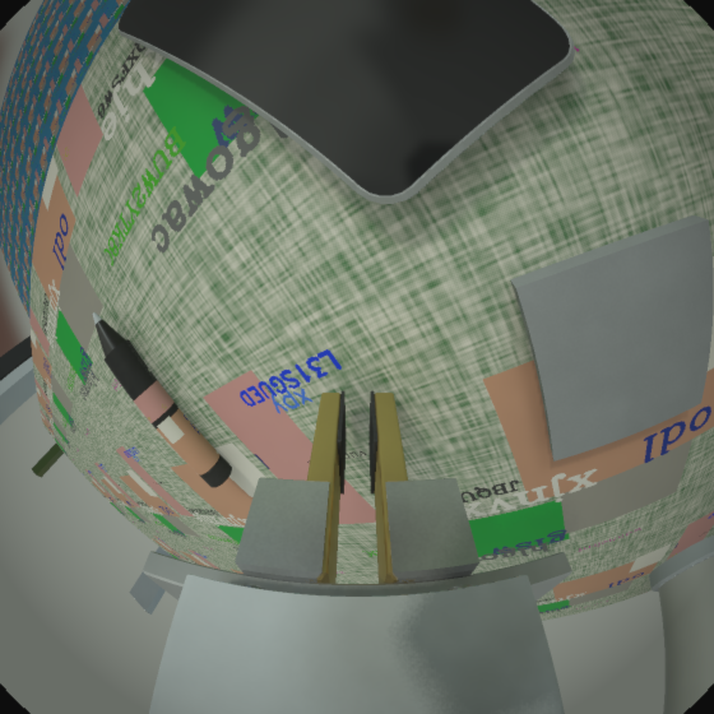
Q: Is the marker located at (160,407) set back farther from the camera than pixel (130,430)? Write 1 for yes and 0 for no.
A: 0
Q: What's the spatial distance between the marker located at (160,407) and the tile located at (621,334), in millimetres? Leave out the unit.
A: 192
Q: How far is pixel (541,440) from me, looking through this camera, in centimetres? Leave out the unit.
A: 9.5
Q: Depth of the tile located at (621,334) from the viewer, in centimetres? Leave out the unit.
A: 6.1
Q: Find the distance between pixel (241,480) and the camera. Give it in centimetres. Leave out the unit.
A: 17.0
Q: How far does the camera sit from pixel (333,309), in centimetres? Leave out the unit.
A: 9.1
